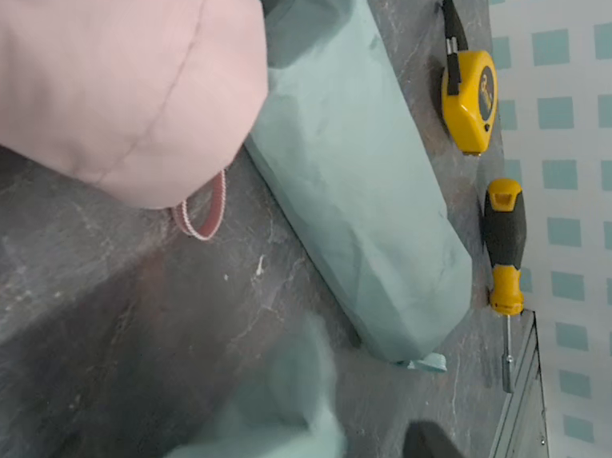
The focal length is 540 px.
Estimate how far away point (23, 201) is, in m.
0.130
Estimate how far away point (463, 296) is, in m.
0.251
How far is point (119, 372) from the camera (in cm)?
15.2
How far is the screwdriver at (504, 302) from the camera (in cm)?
46.5
